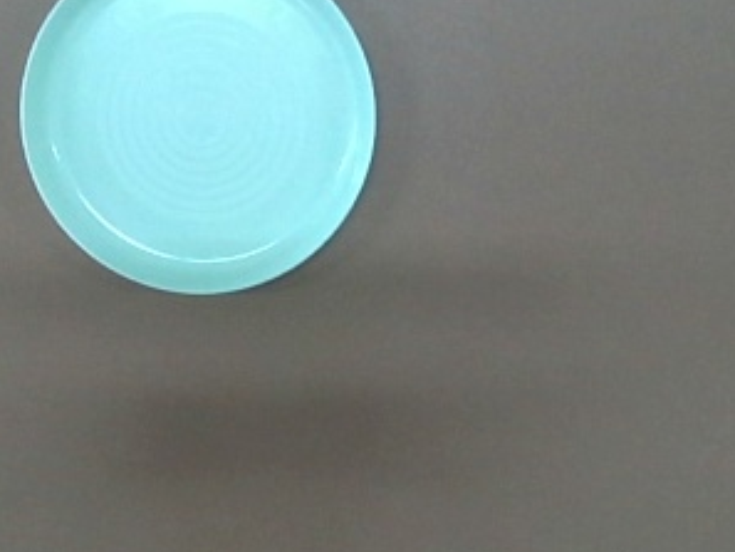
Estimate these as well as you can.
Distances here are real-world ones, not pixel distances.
Checking: how far is the point at (1, 318) from the point at (701, 1)?
=> Approximately 0.410m.
How far away from the viewer does the point at (701, 1) sit?
=> Approximately 0.504m.
Can you tell if the point at (1, 318) is more than 1m away from the camera?
=> No.
how far away is the point at (357, 100) from the camera in this shot
=> Approximately 0.495m.
